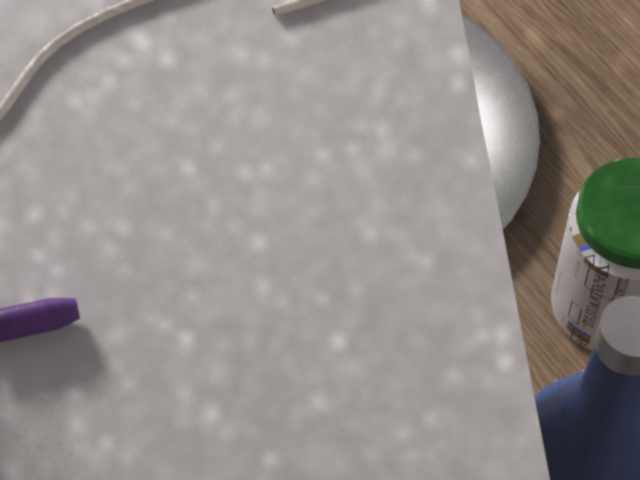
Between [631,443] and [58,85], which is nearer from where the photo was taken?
[58,85]

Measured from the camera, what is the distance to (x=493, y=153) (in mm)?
1064

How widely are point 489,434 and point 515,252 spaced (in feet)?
2.028

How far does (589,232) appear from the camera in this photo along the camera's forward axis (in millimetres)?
903

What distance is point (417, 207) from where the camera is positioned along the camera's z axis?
0.465m

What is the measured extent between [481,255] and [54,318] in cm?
12.7

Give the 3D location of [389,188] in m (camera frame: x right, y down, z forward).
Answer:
(0.021, -0.016, 0.469)

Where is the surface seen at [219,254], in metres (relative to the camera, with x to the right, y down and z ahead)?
(-0.030, 0.004, 0.456)

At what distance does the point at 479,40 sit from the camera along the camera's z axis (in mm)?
1109

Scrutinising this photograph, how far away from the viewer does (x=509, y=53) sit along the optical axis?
112.8 cm

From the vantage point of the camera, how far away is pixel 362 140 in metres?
0.479

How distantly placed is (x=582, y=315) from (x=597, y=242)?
7.7cm

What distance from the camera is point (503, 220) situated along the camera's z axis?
1.023m

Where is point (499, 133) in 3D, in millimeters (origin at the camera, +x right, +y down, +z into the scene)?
(126, -75, 1071)

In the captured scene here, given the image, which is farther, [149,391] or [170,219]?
[170,219]

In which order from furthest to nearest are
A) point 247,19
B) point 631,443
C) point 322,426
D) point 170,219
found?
point 631,443, point 247,19, point 170,219, point 322,426

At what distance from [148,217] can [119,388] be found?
5.8 centimetres

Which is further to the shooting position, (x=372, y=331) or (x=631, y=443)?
(x=631, y=443)

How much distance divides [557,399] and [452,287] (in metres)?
0.298

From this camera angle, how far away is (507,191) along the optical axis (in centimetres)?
103.9

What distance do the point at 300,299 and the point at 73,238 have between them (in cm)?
7.2

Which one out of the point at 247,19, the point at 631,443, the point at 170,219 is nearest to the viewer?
the point at 170,219

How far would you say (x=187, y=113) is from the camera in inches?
19.10
